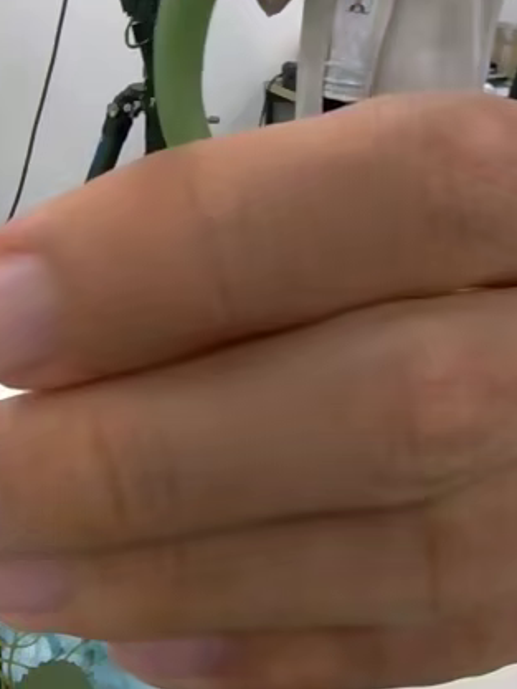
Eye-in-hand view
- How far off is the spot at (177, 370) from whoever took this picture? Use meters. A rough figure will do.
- It's about 0.07 meters away.
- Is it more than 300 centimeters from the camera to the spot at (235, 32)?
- no
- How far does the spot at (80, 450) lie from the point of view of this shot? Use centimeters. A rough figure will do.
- Its depth is about 7 centimeters.
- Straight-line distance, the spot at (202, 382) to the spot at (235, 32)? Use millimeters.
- I get 2448 millimeters.
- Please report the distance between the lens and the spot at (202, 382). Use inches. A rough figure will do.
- About 3 inches from the camera.
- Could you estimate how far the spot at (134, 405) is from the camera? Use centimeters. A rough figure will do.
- Roughly 7 centimeters.
